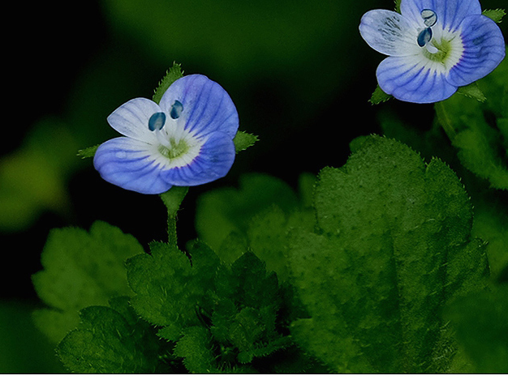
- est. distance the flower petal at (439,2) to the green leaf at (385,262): 0.021 meters
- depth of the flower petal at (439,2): 0.089 meters
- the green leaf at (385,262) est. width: 0.013 meters
